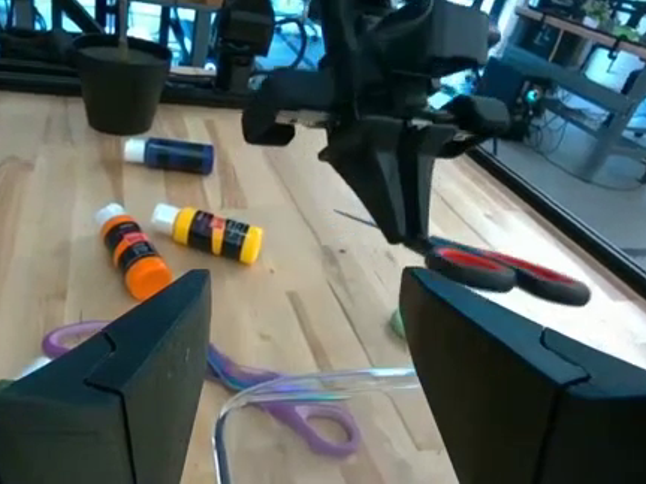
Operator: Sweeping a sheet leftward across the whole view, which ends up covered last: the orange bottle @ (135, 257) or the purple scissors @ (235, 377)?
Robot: The orange bottle.
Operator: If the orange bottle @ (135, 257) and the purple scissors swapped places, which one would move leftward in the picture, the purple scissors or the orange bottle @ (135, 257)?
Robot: The purple scissors.
